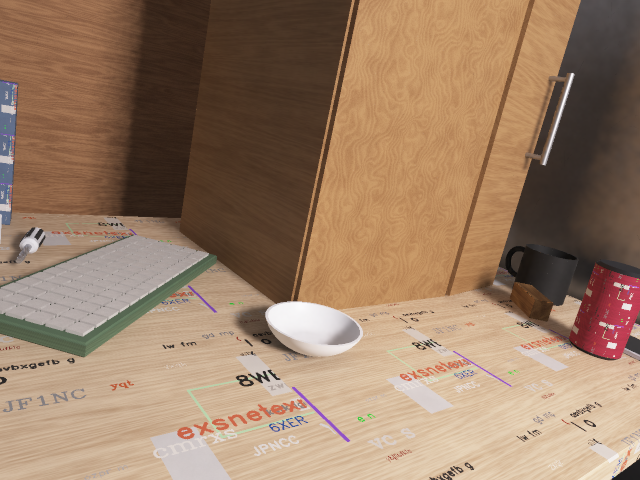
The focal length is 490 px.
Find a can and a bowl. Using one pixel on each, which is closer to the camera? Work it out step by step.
Can: pixel (607, 310), depth ≈ 63.8 cm
Bowl: pixel (313, 328), depth ≈ 54.7 cm
Comparison: 54.7 < 63.8
Answer: bowl
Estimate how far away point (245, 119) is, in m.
0.660
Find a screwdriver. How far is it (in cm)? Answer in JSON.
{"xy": [30, 243], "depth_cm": 59.2}
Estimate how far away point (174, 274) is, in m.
0.586
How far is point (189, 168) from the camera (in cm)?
79.0
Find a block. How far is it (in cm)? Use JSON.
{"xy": [531, 301], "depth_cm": 75.9}
